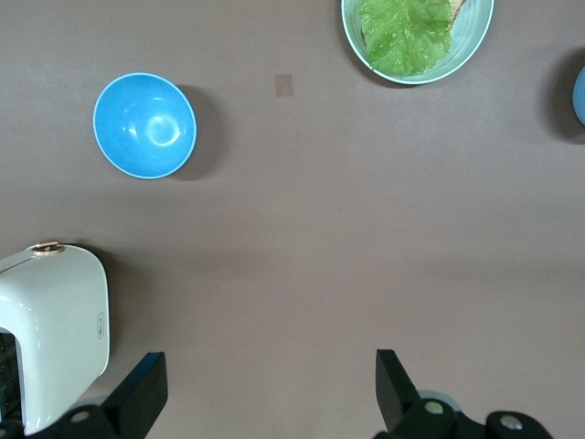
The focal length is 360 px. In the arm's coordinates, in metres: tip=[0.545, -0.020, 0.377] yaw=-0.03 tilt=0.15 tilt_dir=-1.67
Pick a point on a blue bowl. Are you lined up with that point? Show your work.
Blue bowl: pixel (144, 123)
Spot straight below the gripper: (290, 204)
Offset right in the picture ~ -0.205 m
Offset up in the picture ~ 0.122 m
Picture right, in the arm's axes = (cos(yaw), sin(yaw)) = (cos(-0.03), sin(-0.03)) = (1.000, -0.030)
Picture up, in the arm's axes = (-sin(yaw), cos(yaw)) = (0.030, 1.000)
Move = offset right * picture right + offset up * picture up = -0.205 * (1.000, -0.030) + 0.122 * (0.030, 1.000) = (-0.201, 0.128) m
Goal = tip + move = (0.545, -0.020) + (-0.201, 0.128) = (0.344, 0.108) m
Length of the move = sqrt((-0.201)**2 + 0.128**2) = 0.238 m
Lined up (within 0.02 m)? 0.238 >= 0.02, so no
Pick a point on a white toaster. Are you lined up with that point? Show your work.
White toaster: pixel (53, 285)
Spot straight below the gripper: (290, 204)
Offset right in the picture ~ -0.300 m
Offset up in the picture ~ -0.077 m
Picture right, in the arm's axes = (cos(yaw), sin(yaw)) = (cos(-0.03), sin(-0.03)) = (1.000, -0.030)
Picture up, in the arm's axes = (-sin(yaw), cos(yaw)) = (0.030, 1.000)
Move = offset right * picture right + offset up * picture up = -0.300 * (1.000, -0.030) + (-0.077) * (0.030, 1.000) = (-0.302, -0.068) m
Goal = tip + move = (0.545, -0.020) + (-0.302, -0.068) = (0.243, -0.088) m
Length of the move = sqrt((-0.302)**2 + (-0.068)**2) = 0.310 m
Lined up (within 0.02 m)? 0.310 >= 0.02, so no
